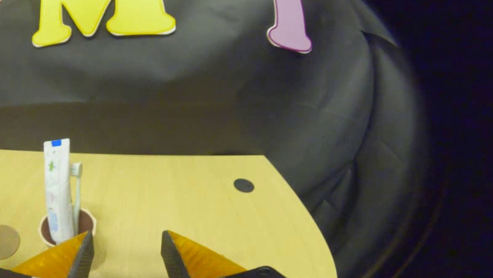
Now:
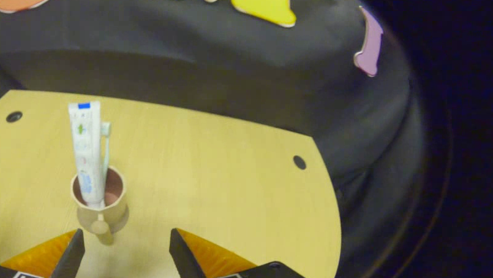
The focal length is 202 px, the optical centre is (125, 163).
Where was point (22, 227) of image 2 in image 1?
out of view
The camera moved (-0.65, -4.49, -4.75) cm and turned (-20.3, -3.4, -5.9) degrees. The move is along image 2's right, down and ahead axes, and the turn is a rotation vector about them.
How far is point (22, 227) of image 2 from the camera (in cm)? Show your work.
In image 1: out of view, so can't triangulate
Estimated depth: about 33.1 cm
